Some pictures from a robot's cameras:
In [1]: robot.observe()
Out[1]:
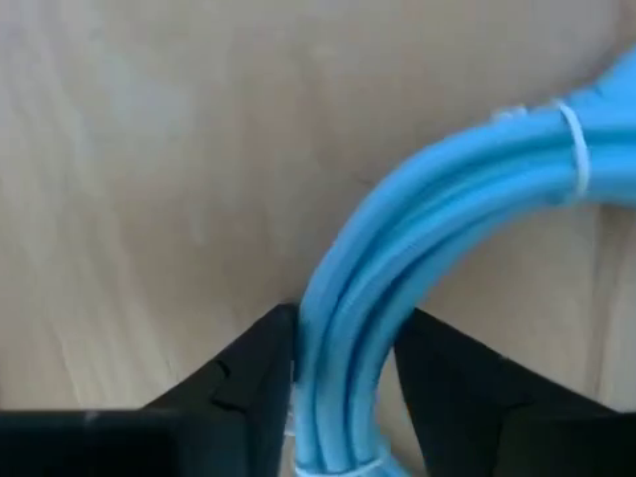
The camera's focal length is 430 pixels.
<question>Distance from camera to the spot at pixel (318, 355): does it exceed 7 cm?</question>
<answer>yes</answer>
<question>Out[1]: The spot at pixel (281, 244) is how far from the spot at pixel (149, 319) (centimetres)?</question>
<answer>3.9 cm</answer>
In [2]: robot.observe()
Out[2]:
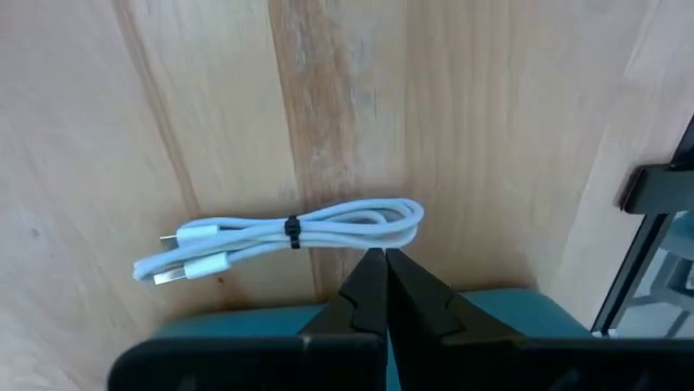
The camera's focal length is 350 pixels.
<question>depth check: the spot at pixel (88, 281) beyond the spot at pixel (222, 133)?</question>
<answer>yes</answer>
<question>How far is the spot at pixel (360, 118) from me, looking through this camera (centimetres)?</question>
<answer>14.4 cm</answer>
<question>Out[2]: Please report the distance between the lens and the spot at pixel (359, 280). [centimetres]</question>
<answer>8.2 cm</answer>
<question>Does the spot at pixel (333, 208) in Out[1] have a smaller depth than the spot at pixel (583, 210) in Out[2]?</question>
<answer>yes</answer>
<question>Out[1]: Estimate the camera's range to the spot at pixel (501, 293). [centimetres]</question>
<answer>11.2 cm</answer>
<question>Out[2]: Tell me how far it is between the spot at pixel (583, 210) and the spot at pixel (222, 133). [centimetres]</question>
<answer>19.1 cm</answer>
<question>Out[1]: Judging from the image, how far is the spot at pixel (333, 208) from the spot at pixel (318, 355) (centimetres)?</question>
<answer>3.4 cm</answer>
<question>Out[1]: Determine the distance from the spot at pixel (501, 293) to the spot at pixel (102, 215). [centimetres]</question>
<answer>10.0 cm</answer>
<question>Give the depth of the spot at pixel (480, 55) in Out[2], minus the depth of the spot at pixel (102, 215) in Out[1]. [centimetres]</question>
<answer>4.0 cm</answer>
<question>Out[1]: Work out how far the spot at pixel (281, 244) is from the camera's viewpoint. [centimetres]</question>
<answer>10.3 cm</answer>
